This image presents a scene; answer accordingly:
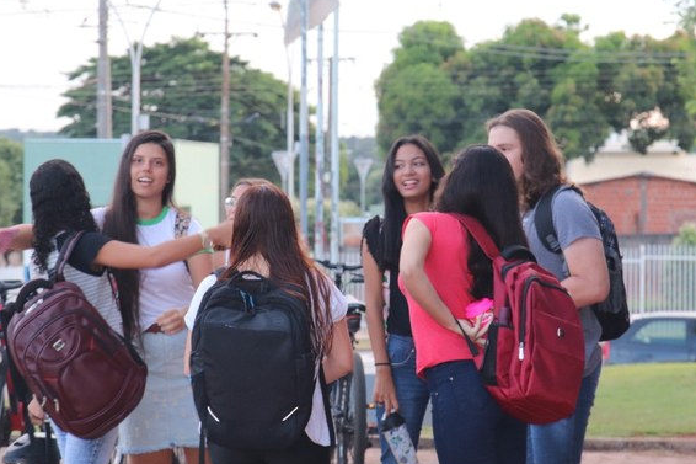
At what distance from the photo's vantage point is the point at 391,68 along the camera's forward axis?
69906 millimetres

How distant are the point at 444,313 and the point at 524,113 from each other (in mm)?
1024

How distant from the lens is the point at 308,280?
4647 millimetres

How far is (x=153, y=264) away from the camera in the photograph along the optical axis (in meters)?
5.34

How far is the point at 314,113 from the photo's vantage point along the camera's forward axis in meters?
76.4

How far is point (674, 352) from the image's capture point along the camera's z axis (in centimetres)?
2137

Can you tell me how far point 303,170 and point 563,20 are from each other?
173ft

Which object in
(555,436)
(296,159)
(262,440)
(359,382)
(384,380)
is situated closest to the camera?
(262,440)

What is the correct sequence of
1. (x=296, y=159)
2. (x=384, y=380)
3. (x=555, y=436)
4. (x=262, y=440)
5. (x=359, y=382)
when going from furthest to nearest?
(x=296, y=159) → (x=359, y=382) → (x=384, y=380) → (x=555, y=436) → (x=262, y=440)

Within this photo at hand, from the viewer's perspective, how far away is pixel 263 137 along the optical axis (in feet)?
237

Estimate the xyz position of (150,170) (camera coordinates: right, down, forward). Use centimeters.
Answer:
(-79, -25, 587)

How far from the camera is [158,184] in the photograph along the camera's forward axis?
233 inches

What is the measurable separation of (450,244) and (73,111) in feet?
214

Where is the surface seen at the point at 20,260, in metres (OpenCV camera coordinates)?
(-10.96, 0.95, 48.88)

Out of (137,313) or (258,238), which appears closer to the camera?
(258,238)

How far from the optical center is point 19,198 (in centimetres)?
7797

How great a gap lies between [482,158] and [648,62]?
6205 centimetres

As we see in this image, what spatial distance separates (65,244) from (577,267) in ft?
6.06

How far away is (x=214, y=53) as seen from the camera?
71.3m

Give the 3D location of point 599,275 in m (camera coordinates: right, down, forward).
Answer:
(0.90, 0.15, 5.25)

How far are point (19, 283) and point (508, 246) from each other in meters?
3.33

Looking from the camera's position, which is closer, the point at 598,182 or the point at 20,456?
the point at 20,456

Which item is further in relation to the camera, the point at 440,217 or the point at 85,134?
the point at 85,134
